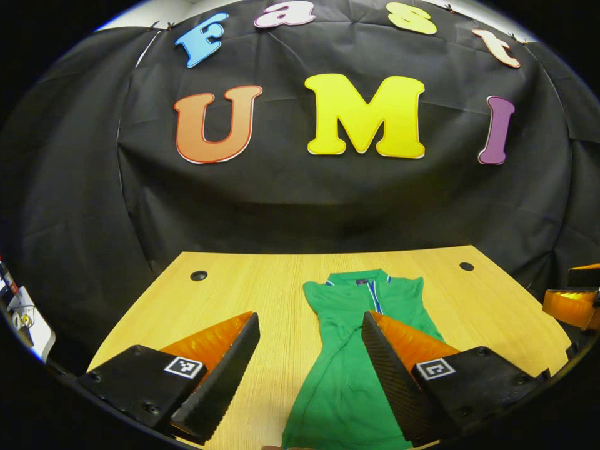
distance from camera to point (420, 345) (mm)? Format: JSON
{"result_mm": 78}
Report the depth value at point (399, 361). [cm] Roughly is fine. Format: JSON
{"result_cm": 7}
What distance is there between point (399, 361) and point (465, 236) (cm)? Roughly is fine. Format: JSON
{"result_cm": 76}
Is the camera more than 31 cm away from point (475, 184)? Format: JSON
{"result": true}
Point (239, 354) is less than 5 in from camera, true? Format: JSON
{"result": true}
